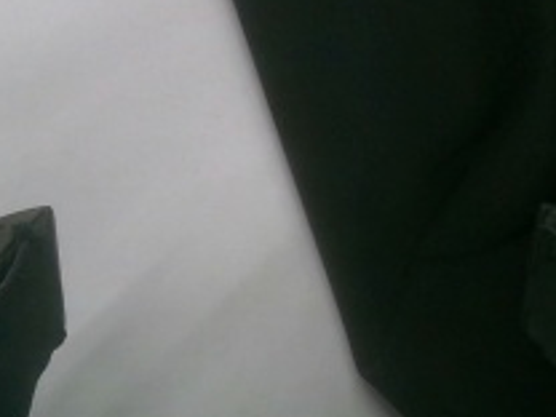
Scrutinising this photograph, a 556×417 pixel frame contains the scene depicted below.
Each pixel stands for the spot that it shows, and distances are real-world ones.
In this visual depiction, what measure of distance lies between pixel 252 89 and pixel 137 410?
0.092 meters

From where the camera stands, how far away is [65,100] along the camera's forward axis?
0.494 ft

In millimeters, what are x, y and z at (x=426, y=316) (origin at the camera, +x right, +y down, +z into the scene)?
(34, 25, 139)

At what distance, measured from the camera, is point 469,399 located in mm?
131

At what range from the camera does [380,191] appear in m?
0.153

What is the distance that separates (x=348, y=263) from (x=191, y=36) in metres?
0.083

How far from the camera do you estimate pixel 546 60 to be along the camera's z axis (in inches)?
7.10

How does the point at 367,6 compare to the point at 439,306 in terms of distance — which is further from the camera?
the point at 367,6

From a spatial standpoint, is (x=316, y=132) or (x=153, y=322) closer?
(x=153, y=322)

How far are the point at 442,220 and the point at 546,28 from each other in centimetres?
8.0

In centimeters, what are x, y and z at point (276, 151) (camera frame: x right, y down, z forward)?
(-0.1, -1.6, 15.7)

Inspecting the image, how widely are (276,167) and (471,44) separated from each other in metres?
0.075

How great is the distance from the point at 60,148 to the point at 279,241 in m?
0.060

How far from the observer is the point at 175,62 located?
164mm

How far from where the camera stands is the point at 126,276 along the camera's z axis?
131mm

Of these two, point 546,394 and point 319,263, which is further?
point 319,263

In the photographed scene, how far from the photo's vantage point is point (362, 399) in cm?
13.0

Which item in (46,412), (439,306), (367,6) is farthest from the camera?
(367,6)

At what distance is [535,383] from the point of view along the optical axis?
4.73 inches

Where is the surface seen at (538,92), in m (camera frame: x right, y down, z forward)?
(0.075, -0.034, 0.174)

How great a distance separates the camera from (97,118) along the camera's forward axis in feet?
0.492

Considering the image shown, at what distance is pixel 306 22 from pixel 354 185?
56 mm

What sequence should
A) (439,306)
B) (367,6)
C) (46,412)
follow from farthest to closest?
(367,6) > (439,306) > (46,412)
